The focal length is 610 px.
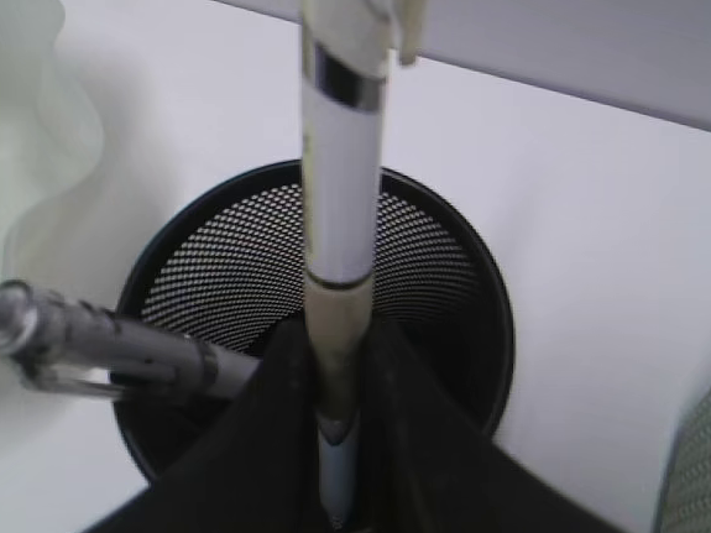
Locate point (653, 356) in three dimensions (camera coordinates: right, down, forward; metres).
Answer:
(0.107, 0.032, 0.222)

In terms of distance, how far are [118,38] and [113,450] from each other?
198 millimetres

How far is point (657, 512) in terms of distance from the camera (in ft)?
0.66

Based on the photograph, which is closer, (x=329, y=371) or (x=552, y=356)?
(x=329, y=371)

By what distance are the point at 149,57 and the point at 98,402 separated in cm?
16.7

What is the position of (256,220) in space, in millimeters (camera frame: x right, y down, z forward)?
(-26, -12, 156)

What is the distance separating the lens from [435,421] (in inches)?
3.31

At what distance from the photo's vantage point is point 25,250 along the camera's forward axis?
0.24m

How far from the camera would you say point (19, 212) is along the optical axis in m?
0.25

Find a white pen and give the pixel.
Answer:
(343, 234)

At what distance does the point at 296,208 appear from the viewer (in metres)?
0.16

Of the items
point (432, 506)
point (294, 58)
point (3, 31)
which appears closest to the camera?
point (432, 506)

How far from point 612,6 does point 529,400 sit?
0.15 metres

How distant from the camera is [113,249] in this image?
9.65 inches

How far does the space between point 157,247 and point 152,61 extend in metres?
0.19

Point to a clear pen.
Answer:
(84, 338)

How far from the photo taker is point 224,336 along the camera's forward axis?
183mm

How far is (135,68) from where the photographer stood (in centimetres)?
28.8

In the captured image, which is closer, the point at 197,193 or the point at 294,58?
the point at 197,193
